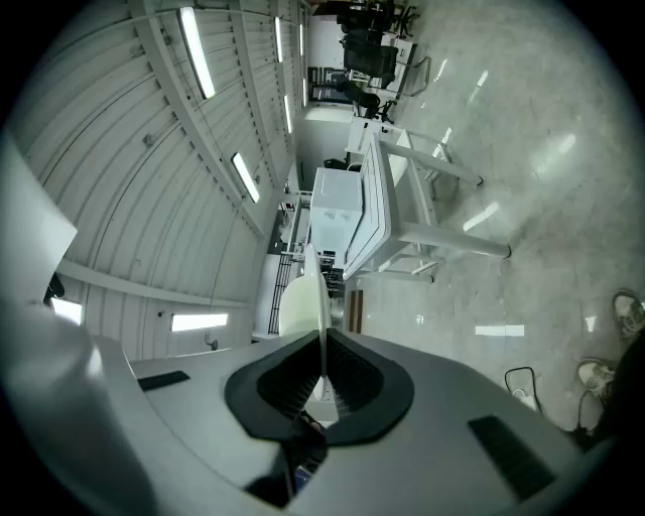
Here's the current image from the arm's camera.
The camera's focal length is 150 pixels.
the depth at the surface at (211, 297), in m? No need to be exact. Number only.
2.3
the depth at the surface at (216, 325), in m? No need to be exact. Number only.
2.0
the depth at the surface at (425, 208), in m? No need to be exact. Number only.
0.5
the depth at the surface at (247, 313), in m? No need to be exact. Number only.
3.7
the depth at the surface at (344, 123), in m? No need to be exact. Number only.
3.8
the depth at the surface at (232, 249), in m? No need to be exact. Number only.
2.9
